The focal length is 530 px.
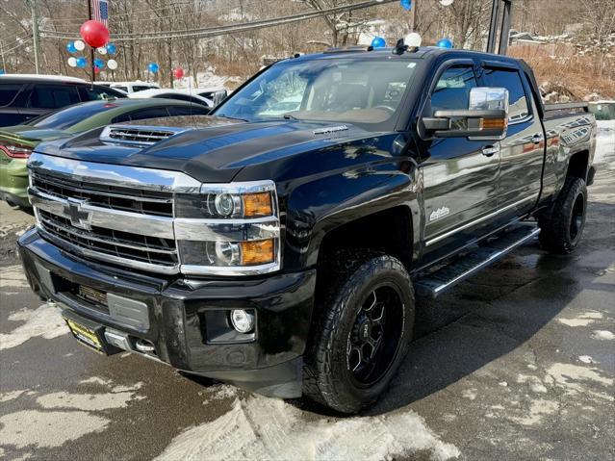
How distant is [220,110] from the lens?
3992mm

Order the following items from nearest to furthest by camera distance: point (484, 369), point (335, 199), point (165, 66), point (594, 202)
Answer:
point (335, 199), point (484, 369), point (594, 202), point (165, 66)

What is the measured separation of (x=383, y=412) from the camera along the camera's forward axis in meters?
2.81

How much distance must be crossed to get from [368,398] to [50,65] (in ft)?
179

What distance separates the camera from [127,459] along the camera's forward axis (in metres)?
2.43

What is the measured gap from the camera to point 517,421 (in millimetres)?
2729

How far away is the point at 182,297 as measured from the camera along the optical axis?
2.14 metres

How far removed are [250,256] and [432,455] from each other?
128cm

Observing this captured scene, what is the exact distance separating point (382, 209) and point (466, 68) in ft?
5.46

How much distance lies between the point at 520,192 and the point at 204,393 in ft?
9.70

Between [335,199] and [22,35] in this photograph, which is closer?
[335,199]

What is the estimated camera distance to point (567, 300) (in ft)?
14.5

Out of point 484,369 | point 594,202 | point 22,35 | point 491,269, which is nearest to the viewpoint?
point 484,369

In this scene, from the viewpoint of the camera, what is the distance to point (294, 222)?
7.42 feet

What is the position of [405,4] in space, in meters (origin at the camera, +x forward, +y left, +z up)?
(18.41, -3.44, 7.92)

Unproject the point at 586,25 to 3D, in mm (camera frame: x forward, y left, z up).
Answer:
(38938, -20667, 15180)

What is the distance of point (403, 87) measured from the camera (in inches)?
129

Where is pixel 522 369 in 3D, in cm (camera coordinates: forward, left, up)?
(327, -133, -86)

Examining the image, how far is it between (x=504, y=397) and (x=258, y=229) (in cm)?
178

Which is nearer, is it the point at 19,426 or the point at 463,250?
the point at 19,426

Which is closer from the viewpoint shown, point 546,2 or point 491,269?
point 491,269

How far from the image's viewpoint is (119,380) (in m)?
3.13

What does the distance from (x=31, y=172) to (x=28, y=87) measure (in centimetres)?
779
